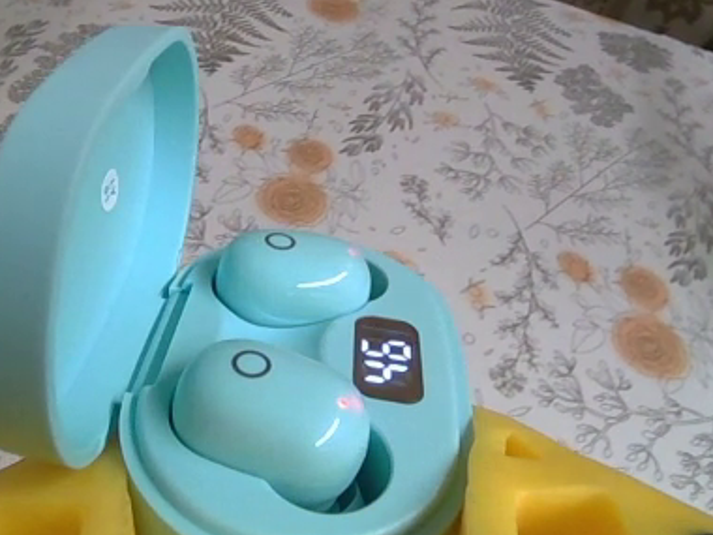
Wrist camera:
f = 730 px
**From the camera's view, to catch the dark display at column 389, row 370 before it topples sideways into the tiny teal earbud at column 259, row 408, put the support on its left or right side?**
left

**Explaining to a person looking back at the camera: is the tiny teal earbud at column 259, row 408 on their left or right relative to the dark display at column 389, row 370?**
right

